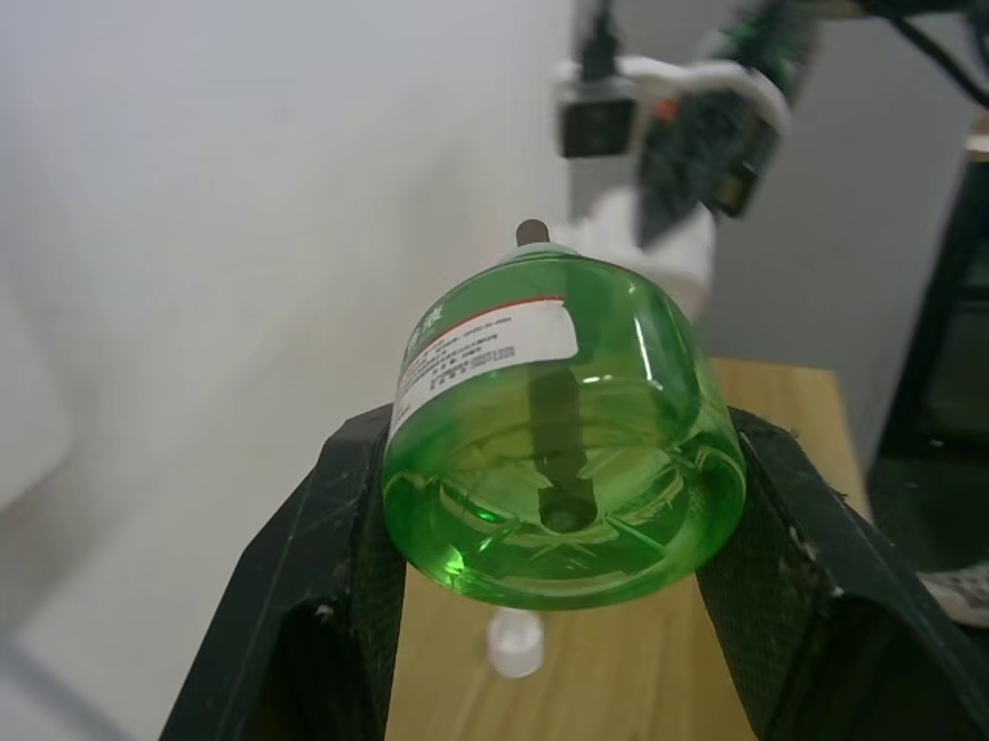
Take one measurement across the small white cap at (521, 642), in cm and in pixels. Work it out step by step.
True size ≈ 2.8 cm
Edge pixels: (489, 642), (543, 642)
Apparent size = 543 - 489 = 54 px
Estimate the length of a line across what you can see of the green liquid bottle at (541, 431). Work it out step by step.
True size ≈ 4.5 cm
Edge pixels: (473, 277), (616, 601)
Apparent size = √((616 - 473)² + (601 - 277)²) = 354 px
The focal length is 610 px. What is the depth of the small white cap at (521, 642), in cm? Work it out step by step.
Depth = focal length · true size / apparent size = 610 · 2.8 / 54 = 31.6 cm
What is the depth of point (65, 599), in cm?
20.0
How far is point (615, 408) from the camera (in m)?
0.063
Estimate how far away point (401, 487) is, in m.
0.068
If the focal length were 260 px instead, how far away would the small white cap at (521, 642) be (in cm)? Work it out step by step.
Depth = focal length · true size / apparent size = 260 · 2.8 / 54 = 13.5 cm
